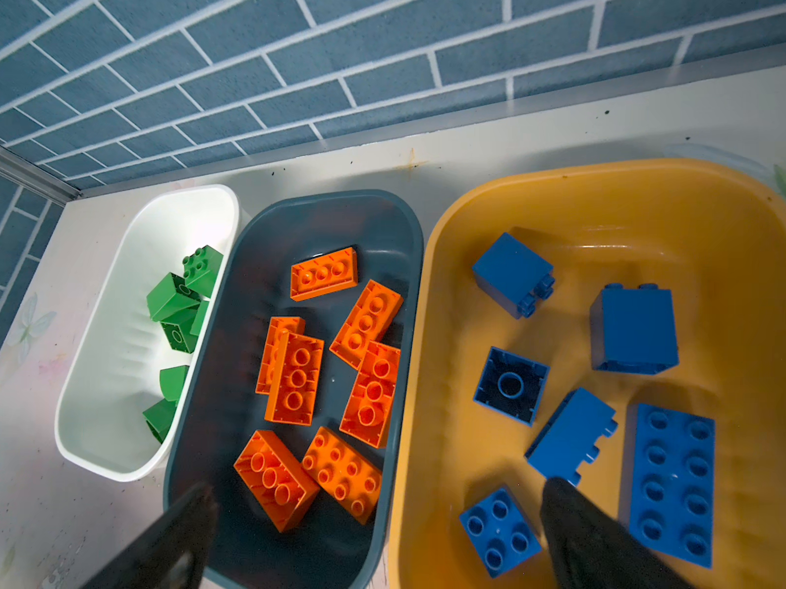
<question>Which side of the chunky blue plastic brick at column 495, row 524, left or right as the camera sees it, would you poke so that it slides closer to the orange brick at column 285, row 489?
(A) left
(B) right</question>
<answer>B</answer>
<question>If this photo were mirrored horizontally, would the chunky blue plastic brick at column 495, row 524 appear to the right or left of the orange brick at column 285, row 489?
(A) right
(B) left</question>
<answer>B</answer>
